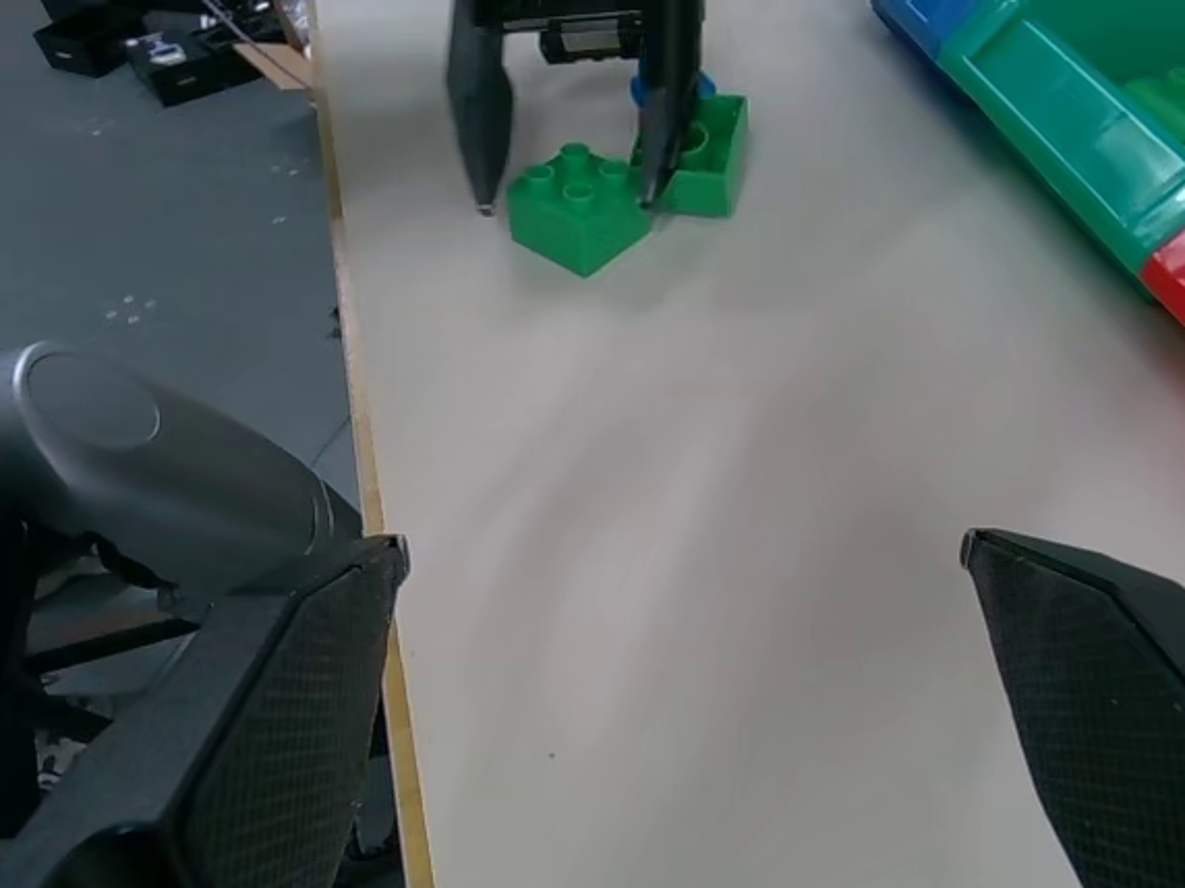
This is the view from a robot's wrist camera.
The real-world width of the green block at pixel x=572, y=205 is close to 3.8cm.
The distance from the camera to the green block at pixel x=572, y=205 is 23.6cm.
